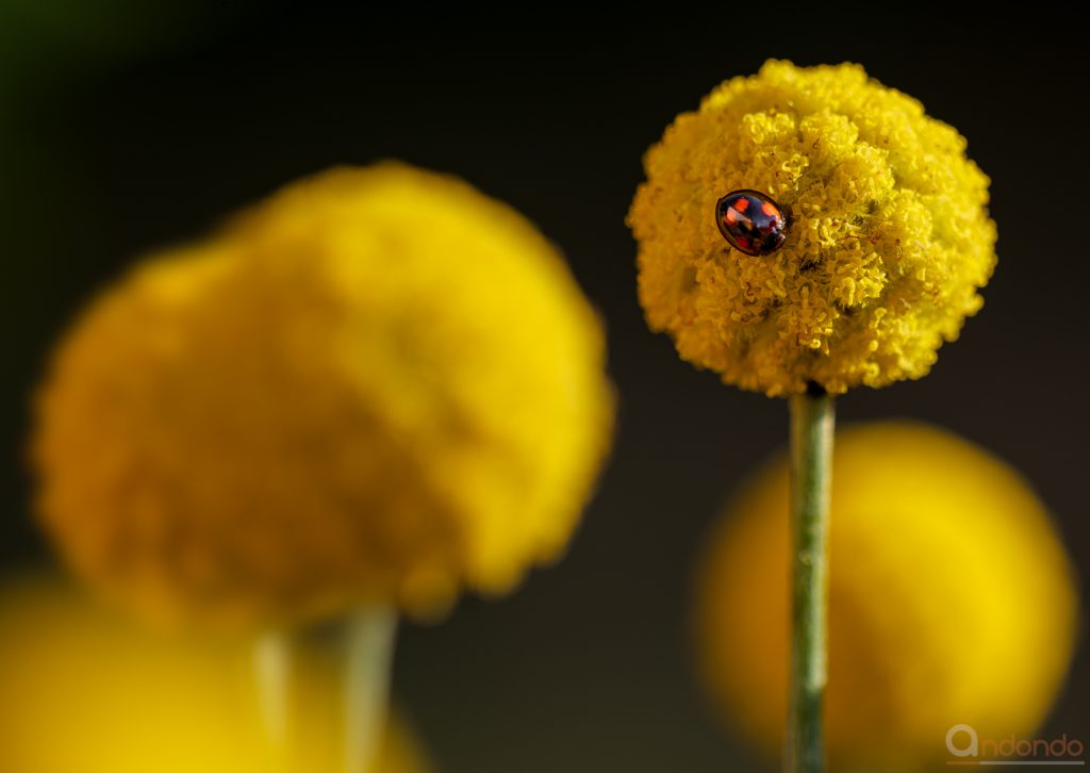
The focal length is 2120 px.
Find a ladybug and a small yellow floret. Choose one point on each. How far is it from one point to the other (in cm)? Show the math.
Ladybug: pixel (752, 221), depth ≈ 12.7 cm
Small yellow floret: pixel (837, 244), depth ≈ 12.8 cm
Difference across the image ≈ 0.5 cm
Depth difference = 12.8 − 12.7 = 0.1 cm
Distance = √(difference across the image² + depth difference²) = √(0.5² + 0.1²) = 0.5 cm
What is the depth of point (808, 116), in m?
0.132
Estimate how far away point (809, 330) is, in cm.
12.8
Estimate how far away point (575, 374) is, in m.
0.186
